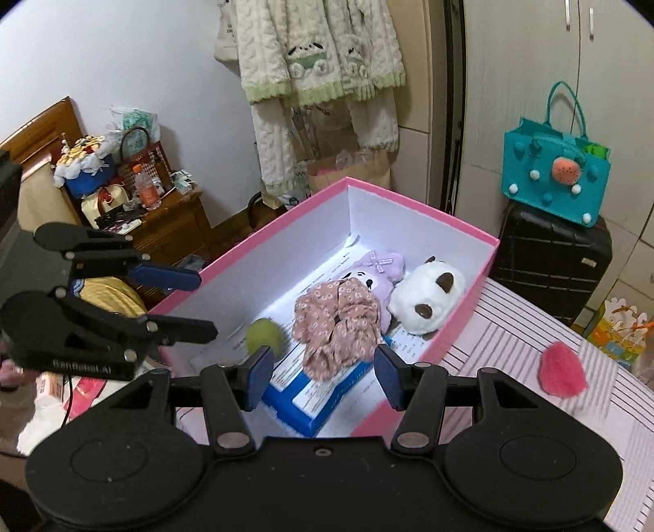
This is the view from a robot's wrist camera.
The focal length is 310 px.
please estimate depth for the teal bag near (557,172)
about 0.530m

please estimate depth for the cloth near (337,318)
about 0.296m

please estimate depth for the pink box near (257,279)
about 0.337m

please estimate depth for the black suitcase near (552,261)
about 0.667m

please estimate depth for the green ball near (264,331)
about 0.315m

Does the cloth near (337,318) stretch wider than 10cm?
no

